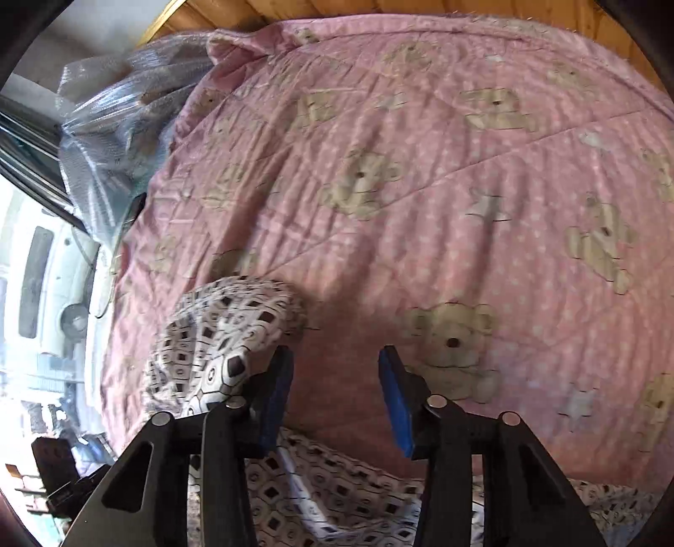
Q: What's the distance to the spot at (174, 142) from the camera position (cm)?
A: Approximately 30.7 cm.
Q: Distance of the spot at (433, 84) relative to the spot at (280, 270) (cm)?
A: Approximately 17.6 cm.
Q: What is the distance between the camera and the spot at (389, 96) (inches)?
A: Approximately 5.9 in.
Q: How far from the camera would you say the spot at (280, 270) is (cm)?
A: Approximately 15.9 cm.
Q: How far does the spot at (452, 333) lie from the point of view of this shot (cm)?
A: Approximately 10.9 cm.
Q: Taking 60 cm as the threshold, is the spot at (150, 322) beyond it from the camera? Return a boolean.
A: False
